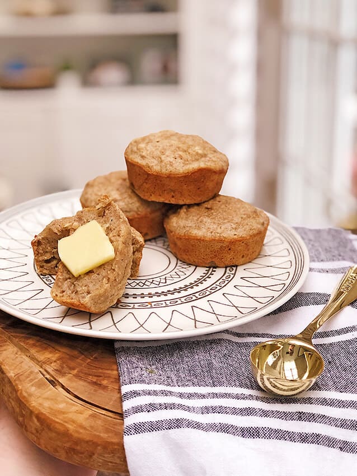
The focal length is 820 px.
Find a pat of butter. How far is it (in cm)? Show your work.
Location: (85, 248)
Edge pixels: (62, 262), (106, 236)
Size in the image = √((106 - 62)² + (262 - 236)²) = 51 px
Real size ≈ 3.0 cm
Depth = focal length × real size / size in the image = 820 × 3.0 / 51 = 48.2 cm
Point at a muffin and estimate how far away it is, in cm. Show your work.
Location: (103, 275)
Edge pixels: (81, 309), (117, 205)
Size in the image = √((117 - 81)² + (309 - 205)²) = 110 px
Real size ≈ 6.5 cm
Depth = focal length × real size / size in the image = 820 × 6.5 / 110 = 48.5 cm
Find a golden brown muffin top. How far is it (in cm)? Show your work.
Location: (174, 154)
Edge pixels: (125, 149), (227, 158)
Size in the image = √((227 - 125)² + (158 - 149)²) = 102 px
Real size ≈ 6.9 cm
Depth = focal length × real size / size in the image = 820 × 6.9 / 102 = 55.5 cm
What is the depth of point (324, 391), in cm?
44.7
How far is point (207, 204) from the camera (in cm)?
55.9
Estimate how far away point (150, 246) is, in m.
0.576
